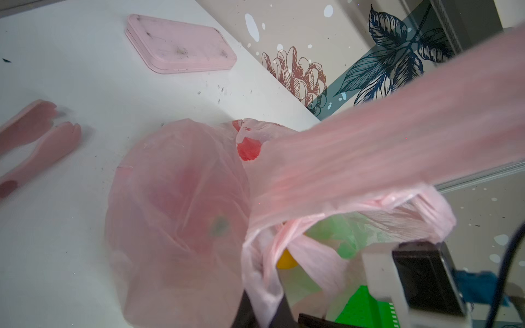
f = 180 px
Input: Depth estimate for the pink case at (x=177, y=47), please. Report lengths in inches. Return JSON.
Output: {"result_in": 12.5}
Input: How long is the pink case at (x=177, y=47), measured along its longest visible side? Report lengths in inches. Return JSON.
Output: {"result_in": 7.9}
